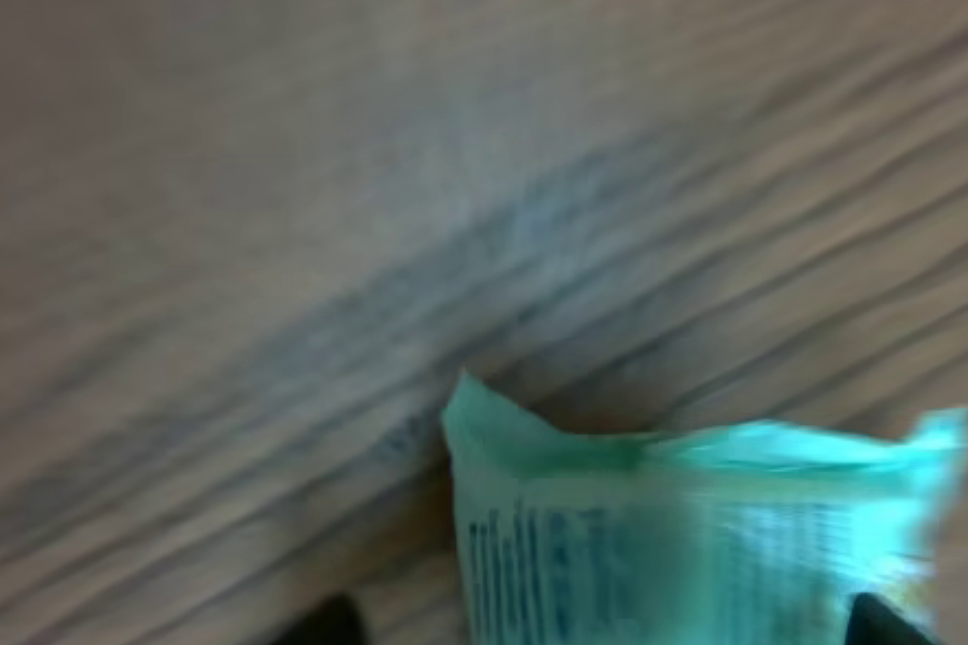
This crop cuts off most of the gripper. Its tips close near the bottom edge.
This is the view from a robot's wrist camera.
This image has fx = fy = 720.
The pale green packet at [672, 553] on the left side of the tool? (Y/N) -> N
